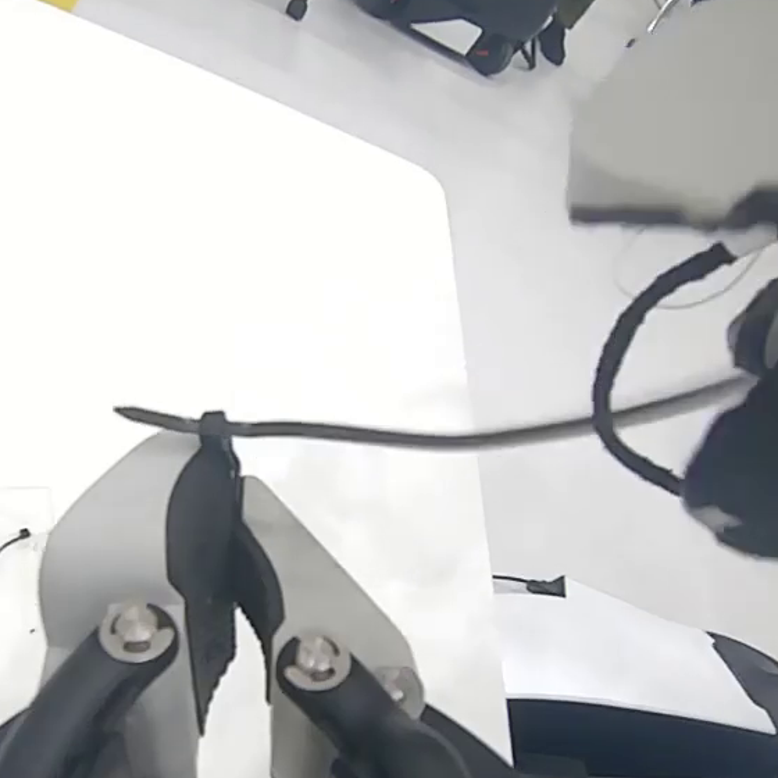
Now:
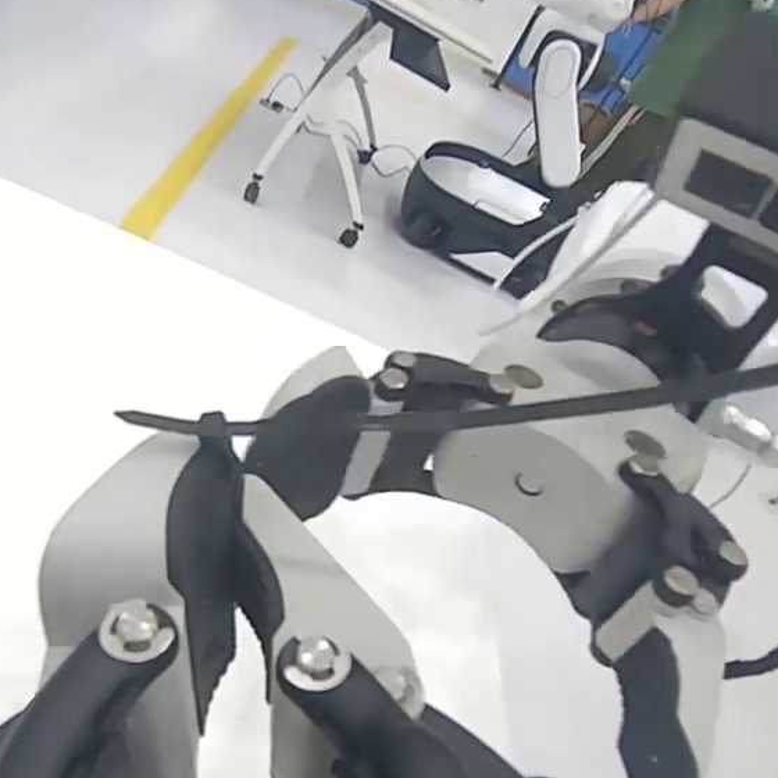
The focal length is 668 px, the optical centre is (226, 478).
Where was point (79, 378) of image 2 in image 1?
out of view
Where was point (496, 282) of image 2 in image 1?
[461, 56]
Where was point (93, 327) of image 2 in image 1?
[7, 123]
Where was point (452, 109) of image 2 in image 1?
out of view
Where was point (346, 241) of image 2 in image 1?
[294, 11]
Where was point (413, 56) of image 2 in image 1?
out of view
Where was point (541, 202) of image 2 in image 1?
out of view
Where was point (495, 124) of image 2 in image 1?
out of view
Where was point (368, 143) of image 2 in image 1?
out of view
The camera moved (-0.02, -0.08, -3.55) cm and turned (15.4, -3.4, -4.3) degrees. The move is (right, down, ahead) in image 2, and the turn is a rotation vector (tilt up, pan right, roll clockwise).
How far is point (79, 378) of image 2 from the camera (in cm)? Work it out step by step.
In image 1: out of view, so can't triangulate
Depth ≈ 49.4 cm
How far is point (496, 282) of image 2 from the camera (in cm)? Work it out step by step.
In image 1: (461, 56)
Lens distortion: too large to triangulate
Depth ≈ 251.9 cm
